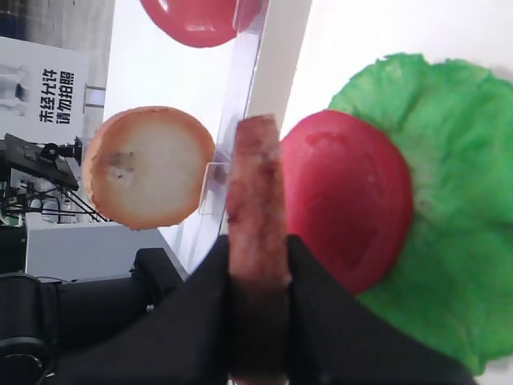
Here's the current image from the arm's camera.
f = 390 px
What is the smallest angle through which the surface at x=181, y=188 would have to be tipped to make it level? Roughly 88°.
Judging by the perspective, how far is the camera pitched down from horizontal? Roughly 33°.
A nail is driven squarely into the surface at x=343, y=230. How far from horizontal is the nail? Roughly 88°.
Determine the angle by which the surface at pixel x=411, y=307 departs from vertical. Roughly 85°.
